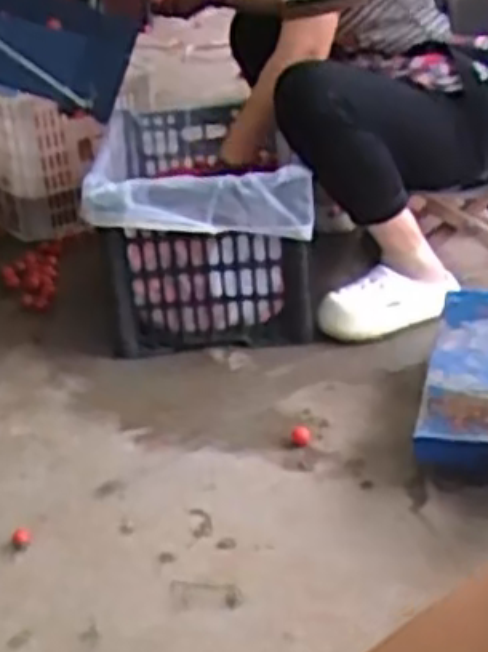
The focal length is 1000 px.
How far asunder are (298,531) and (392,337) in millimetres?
520

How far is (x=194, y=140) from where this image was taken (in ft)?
6.11

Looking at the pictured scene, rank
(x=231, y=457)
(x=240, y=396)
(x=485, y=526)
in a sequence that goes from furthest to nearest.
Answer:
(x=240, y=396)
(x=231, y=457)
(x=485, y=526)

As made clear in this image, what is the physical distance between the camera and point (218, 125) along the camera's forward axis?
1846 millimetres

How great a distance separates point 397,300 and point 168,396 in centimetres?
39.2

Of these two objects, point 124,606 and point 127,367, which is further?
point 127,367

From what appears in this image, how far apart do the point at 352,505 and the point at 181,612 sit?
260mm

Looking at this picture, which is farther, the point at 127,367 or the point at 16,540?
the point at 127,367

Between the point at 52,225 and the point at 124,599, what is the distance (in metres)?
1.10

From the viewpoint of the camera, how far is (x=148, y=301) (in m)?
1.58

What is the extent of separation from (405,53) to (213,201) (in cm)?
42.2

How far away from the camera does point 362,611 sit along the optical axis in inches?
41.79

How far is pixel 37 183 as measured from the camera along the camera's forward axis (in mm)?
2066

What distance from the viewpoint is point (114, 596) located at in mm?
1096

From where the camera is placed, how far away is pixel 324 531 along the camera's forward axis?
1163 millimetres

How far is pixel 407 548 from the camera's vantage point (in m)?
1.14

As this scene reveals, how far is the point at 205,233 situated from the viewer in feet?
4.92

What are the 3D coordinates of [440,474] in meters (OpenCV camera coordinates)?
(0.234, 0.177, 1.195)

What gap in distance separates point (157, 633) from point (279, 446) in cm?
35.4

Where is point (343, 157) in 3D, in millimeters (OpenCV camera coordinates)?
(146, -248, 1497)

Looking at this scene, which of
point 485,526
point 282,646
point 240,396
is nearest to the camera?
point 282,646

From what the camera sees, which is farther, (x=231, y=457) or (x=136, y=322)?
(x=136, y=322)

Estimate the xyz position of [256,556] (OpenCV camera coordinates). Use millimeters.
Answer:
(14, 262, 1131)
